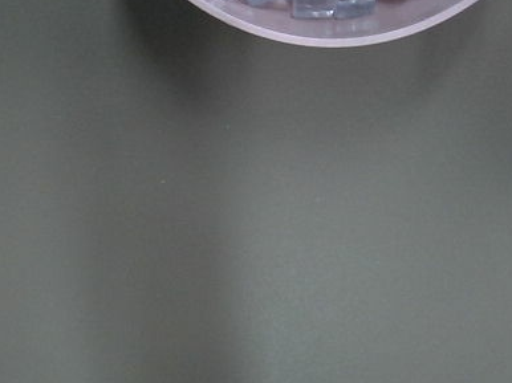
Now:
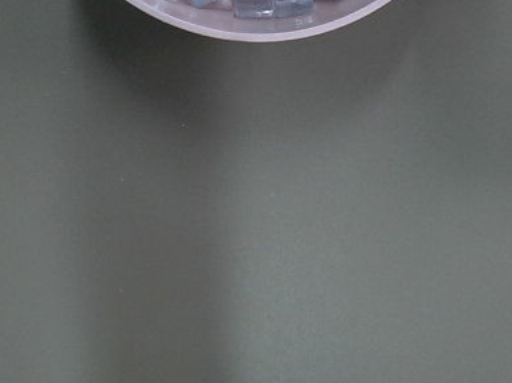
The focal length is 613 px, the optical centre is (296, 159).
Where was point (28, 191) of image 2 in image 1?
[66, 191]
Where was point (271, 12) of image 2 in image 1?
[330, 13]
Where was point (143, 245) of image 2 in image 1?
[184, 249]
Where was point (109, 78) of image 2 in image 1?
[152, 76]
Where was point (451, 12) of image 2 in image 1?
[509, 14]
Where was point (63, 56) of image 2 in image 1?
[104, 52]
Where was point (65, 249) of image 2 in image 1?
[103, 251]
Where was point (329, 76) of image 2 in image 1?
[380, 78]
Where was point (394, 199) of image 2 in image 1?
[443, 206]
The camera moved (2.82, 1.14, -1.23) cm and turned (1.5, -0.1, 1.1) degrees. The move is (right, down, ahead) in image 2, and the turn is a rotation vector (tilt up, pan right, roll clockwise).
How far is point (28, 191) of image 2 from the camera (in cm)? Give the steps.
Match in image 1: (66, 191)
Lens distortion: small
With the camera's turn undone = (66, 191) rotated by (-1.5, 0.1, -1.1) degrees = (68, 211)
Parallax in x = 68 - 28 = 40 px
Pixels from centre = 68 - 296 = -228 px
Depth = (focal length × move right - pixels from centre × move ahead) / parallax = (613 × 2.82 - (-228) × (-1.23)) / 40 = (1728.66 - 280.44) / 40 = 1448.22 / 40 = 36.2 cm
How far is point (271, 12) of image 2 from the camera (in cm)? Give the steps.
Match in image 1: (330, 13)
Lens distortion: small
With the camera's turn undone = (330, 13) rotated by (-1.5, 0.1, -1.1) degrees = (328, 29)
Parallax in x = 328 - 271 = 57 px
Pixels from centre = 328 - 296 = 32 px
Depth = (focal length × move right - pixels from centre × move ahead) / parallax = (613 × 2.82 - 32 × (-1.23)) / 57 = (1728.66 - (-39.36)) / 57 = 1768.02 / 57 = 31.0 cm
